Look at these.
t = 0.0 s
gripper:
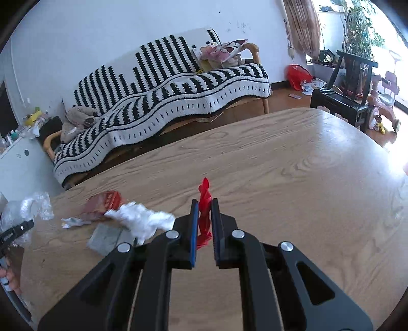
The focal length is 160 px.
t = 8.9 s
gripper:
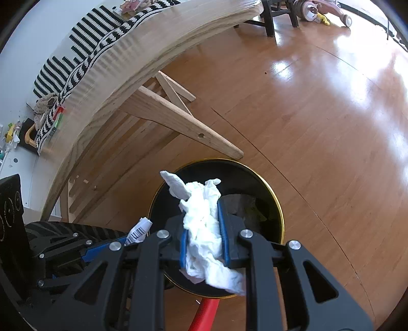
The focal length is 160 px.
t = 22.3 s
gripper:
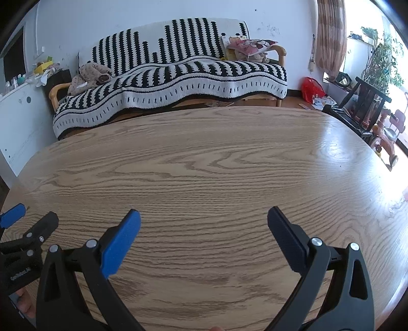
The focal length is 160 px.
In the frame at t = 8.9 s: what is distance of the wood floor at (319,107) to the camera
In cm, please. 48.4
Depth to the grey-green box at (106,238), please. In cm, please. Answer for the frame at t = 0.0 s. 20.1
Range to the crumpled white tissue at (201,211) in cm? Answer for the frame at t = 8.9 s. 10.0
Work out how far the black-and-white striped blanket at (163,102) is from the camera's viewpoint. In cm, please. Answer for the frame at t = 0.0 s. 78.7
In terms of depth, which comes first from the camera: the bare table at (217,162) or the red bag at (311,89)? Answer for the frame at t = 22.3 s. bare table
